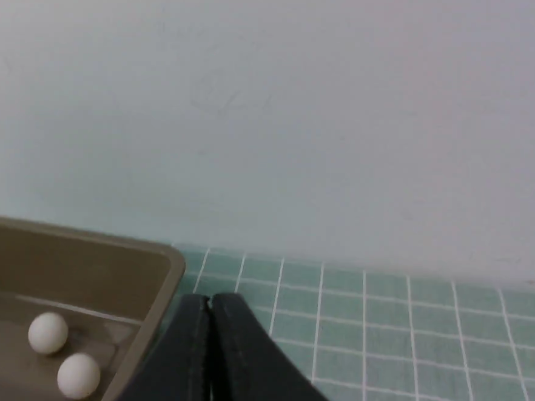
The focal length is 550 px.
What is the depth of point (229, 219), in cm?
68.0
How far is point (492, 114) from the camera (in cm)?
51.2
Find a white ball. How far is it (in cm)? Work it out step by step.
Pixel: (49, 330)
Edges: (48, 312), (48, 353)
Apparent size = 353 - 312 = 41 px
Actual size ≈ 4.2 cm
Distance from the camera = focal length * actual size / apparent size = 550 * 4.2 / 41 = 56.3 cm
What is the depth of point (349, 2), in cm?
48.3
